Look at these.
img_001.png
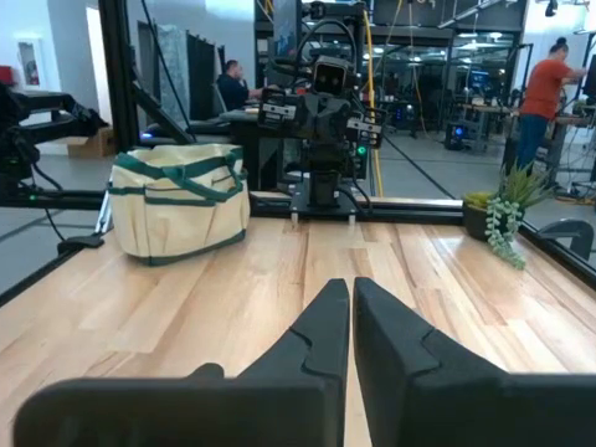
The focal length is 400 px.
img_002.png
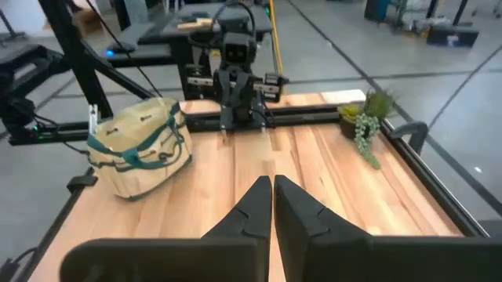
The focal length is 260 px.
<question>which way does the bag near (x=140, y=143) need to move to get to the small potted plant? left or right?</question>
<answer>right</answer>
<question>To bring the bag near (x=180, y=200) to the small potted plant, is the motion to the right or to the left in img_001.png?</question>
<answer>right</answer>
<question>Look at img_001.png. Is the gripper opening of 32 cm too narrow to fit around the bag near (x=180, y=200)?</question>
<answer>No.</answer>
